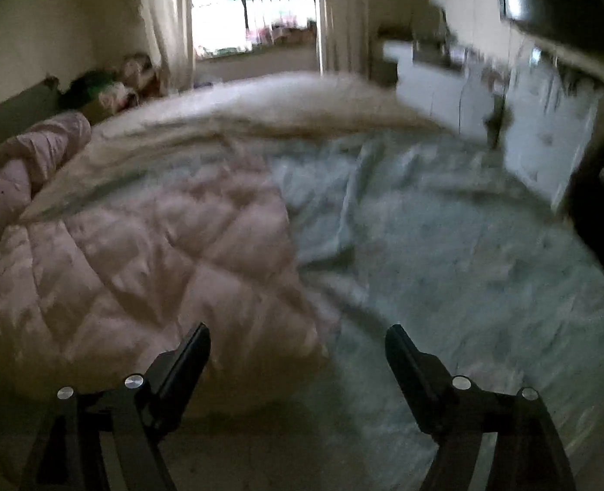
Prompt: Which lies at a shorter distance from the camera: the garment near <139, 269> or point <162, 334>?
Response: point <162, 334>

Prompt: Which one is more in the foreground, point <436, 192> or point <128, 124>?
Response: point <436, 192>

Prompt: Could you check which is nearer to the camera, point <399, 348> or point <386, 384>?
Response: point <399, 348>

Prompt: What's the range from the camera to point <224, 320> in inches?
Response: 6.4

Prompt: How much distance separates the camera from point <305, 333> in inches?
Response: 6.1

